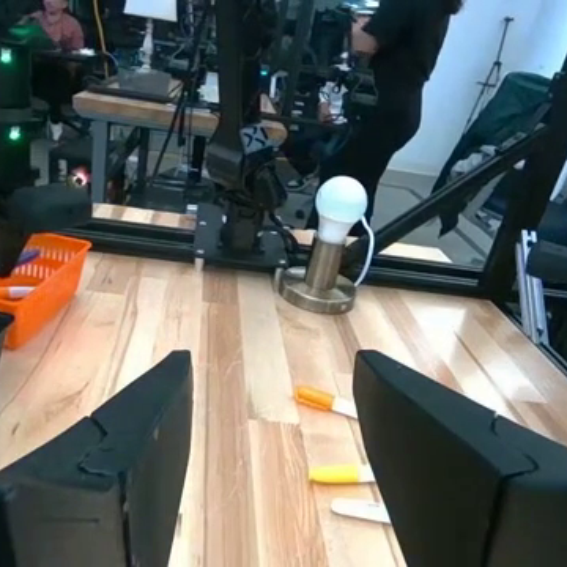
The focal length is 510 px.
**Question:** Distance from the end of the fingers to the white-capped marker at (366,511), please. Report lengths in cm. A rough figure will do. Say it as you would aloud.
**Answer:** Twenty-nine centimetres

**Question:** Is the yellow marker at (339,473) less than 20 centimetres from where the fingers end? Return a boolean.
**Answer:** False

